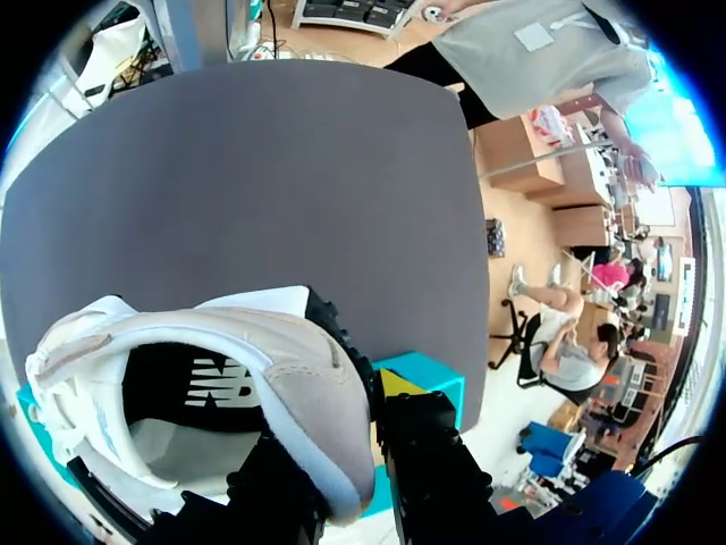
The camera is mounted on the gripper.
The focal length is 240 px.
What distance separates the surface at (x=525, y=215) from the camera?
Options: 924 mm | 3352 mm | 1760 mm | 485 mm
1760 mm
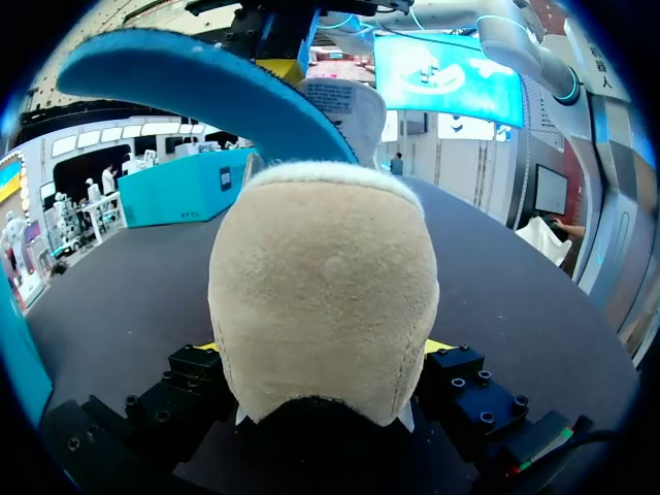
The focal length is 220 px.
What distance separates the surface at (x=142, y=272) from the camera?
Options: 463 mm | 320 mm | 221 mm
221 mm
